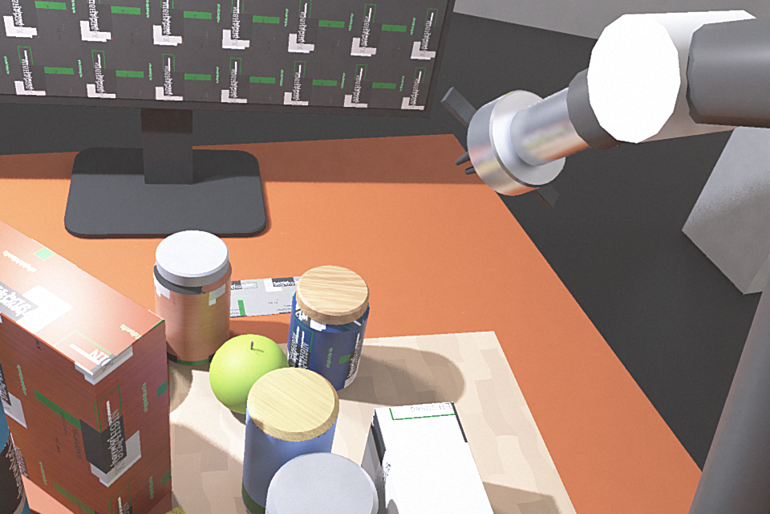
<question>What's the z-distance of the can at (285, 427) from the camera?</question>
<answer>51.8 cm</answer>
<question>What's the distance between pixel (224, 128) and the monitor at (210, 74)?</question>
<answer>161.2 cm</answer>
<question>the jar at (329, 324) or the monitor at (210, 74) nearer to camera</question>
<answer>the jar</answer>
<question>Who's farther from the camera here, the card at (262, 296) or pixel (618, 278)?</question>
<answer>pixel (618, 278)</answer>
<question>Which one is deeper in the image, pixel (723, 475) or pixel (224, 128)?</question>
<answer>pixel (224, 128)</answer>
